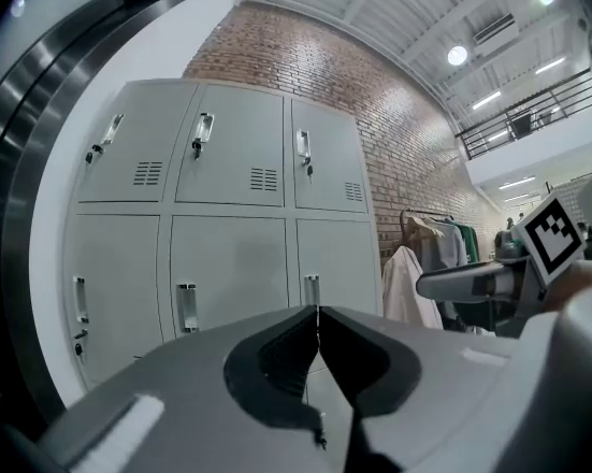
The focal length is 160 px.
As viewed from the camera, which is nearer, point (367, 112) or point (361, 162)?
point (361, 162)

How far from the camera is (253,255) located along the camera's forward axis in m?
0.347

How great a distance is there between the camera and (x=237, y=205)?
34.8 centimetres

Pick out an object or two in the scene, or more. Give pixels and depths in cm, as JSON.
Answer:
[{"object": "lockers", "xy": [230, 249], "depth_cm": 33.0}]

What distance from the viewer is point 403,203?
46.79 inches

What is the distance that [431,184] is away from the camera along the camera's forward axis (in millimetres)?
1432

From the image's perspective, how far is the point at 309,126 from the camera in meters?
0.465

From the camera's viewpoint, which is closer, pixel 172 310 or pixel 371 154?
pixel 172 310

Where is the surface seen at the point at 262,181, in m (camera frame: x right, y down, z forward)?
(-0.082, -0.134, 0.378)

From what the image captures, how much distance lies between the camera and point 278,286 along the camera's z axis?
0.357m

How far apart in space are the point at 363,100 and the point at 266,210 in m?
1.653

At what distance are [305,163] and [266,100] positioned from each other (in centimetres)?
25.9

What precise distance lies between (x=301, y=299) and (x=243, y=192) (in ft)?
0.928

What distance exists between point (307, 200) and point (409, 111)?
2432 millimetres

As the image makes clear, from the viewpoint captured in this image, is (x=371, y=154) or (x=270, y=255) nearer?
(x=270, y=255)

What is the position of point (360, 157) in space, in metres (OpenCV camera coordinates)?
(0.231, -0.285, 0.520)

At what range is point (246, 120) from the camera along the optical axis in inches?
15.09

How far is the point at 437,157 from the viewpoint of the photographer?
1612 mm
